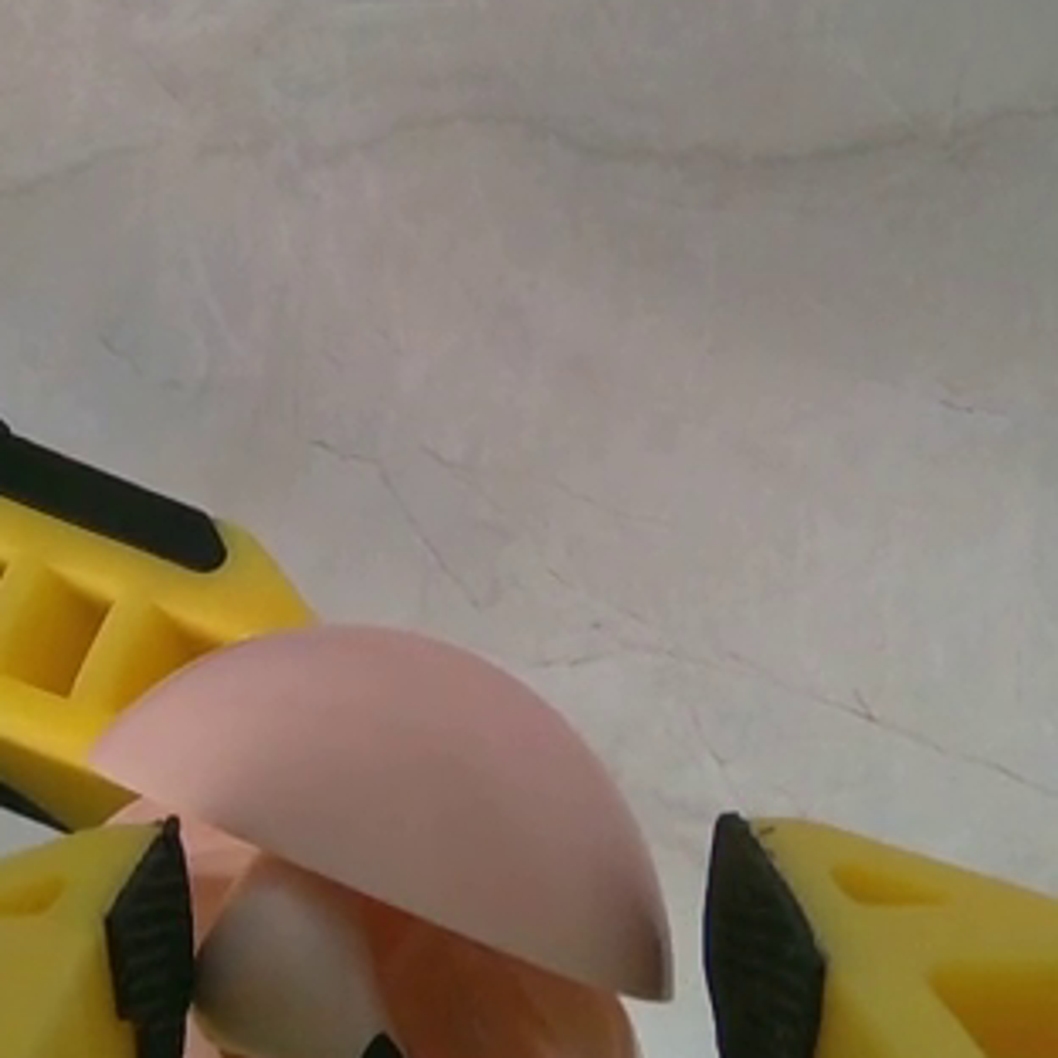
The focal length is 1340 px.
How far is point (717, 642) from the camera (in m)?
0.350
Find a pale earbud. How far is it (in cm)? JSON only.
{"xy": [286, 995], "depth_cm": 9.2}
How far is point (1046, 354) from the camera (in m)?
0.327
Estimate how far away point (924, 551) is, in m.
0.329
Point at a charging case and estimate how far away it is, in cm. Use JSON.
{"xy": [378, 757], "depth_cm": 9.2}
